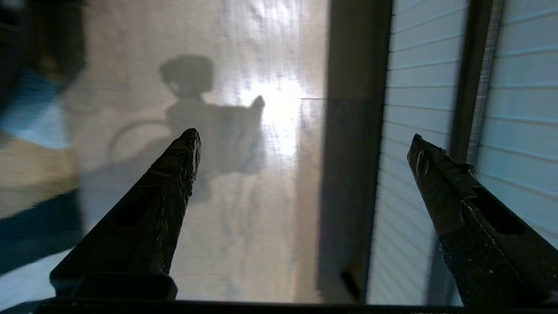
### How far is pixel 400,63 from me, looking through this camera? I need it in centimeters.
33.0 cm

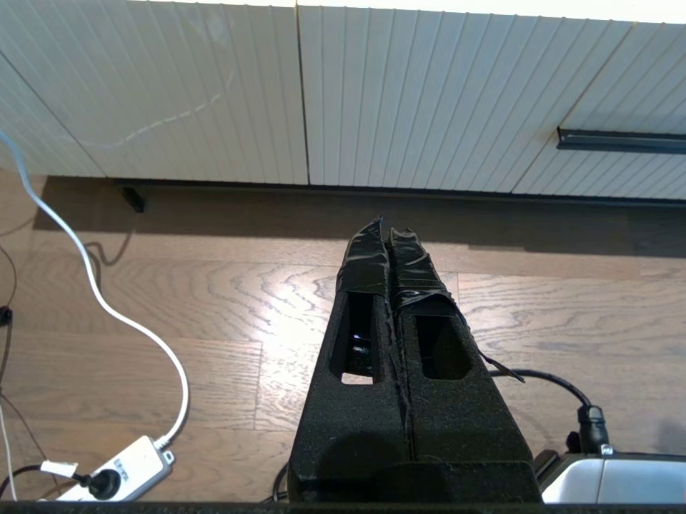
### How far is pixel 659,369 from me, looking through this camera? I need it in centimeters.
73.1 cm

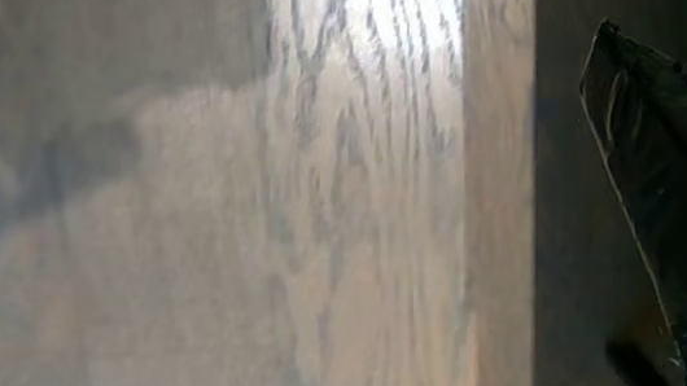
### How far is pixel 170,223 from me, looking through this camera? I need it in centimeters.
53.5 cm

